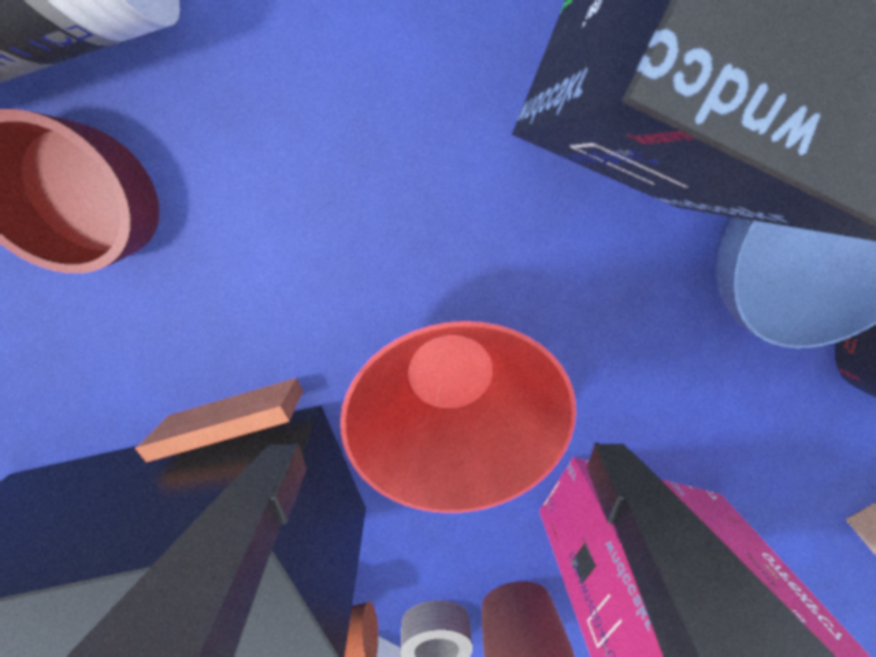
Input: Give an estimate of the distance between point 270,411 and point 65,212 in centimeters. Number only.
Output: 11
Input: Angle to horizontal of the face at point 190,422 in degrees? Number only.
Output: 90
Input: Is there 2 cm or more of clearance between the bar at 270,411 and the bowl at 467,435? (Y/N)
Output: Y.
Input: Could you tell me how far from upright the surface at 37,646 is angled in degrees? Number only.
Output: 90
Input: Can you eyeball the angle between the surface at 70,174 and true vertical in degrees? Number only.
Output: 90
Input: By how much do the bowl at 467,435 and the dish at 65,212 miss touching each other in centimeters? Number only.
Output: 10
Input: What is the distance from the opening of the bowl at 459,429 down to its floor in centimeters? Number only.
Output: 4
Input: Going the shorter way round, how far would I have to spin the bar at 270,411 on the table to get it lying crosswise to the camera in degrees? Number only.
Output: 17
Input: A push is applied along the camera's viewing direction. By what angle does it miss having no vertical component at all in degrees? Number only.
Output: 66
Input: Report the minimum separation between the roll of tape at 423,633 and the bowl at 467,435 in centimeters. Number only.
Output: 15
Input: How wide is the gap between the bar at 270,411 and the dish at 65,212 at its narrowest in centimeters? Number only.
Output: 8
